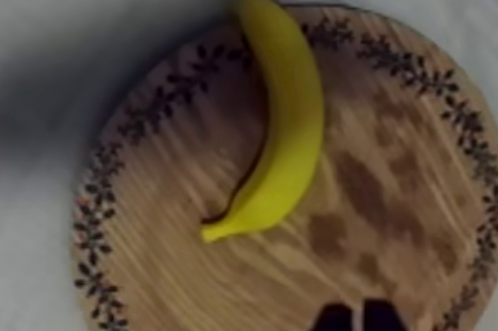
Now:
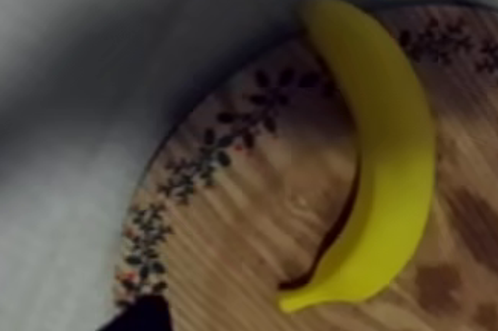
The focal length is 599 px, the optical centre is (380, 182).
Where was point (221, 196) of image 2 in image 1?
[164, 141]
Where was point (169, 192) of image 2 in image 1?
[125, 133]
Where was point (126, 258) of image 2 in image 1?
[86, 186]
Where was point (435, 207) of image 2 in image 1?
[324, 164]
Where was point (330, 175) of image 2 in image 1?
[245, 132]
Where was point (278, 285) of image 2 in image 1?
[200, 221]
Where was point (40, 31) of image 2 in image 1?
[42, 4]
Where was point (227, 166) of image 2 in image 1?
[170, 116]
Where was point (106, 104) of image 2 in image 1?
[84, 64]
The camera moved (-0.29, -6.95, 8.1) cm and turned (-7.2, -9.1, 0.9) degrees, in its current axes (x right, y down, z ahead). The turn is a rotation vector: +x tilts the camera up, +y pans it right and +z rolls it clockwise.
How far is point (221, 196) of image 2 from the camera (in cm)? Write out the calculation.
Same point in image 1: (164, 141)
Lens distortion: too large to triangulate
Depth by eye ≈ 25.2 cm
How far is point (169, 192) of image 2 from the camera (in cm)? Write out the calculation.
Same point in image 1: (125, 133)
Lens distortion: too large to triangulate
Depth by eye ≈ 24.4 cm
